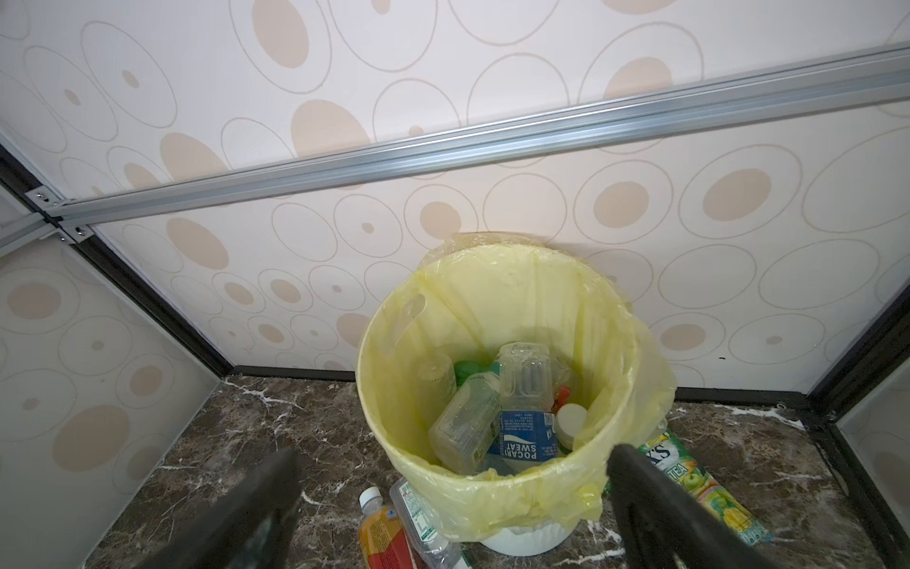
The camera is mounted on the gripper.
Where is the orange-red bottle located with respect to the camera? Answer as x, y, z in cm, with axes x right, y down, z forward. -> (-9.0, 31.7, 40.6)
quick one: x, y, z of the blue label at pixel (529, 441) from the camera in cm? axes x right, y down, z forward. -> (7.9, 15.8, 33.5)
